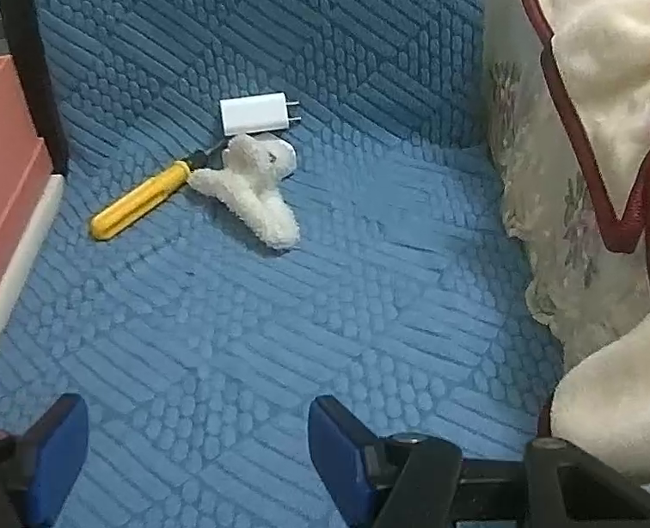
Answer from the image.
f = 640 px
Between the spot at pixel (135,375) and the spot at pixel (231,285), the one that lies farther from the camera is the spot at pixel (231,285).
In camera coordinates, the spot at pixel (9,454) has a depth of 9.0 centimeters.
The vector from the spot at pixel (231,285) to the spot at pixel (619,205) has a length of 24.8 centimeters.
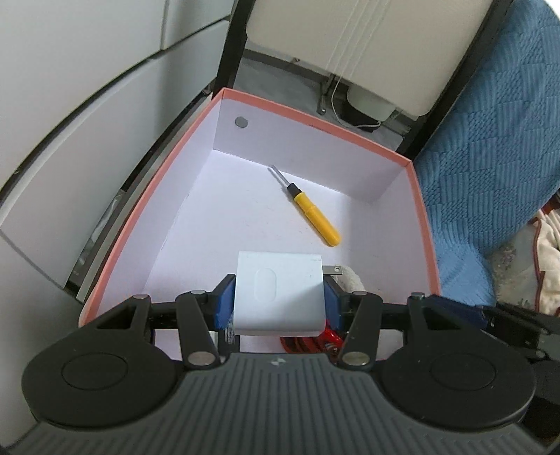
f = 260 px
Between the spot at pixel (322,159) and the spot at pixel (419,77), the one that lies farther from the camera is the spot at pixel (322,159).
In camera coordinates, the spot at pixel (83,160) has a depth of 28.3 centimeters.
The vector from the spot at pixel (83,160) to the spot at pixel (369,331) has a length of 38.2 centimeters.
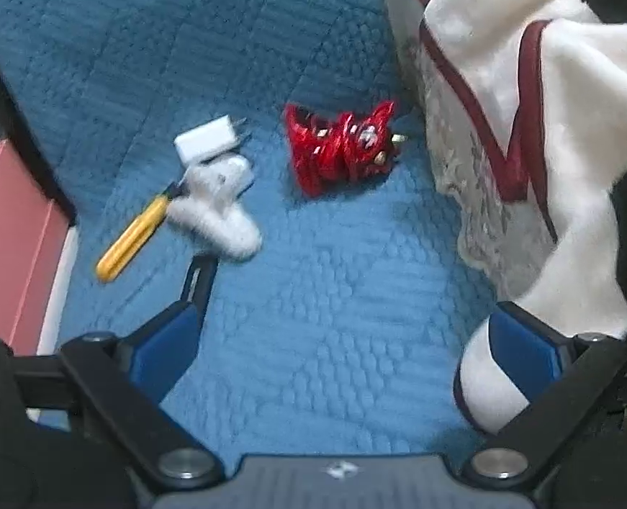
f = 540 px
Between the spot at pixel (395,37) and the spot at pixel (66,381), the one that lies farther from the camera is the spot at pixel (395,37).
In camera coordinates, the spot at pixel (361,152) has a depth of 41.0 centimeters.
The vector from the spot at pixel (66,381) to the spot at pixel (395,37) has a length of 43.3 centimeters.
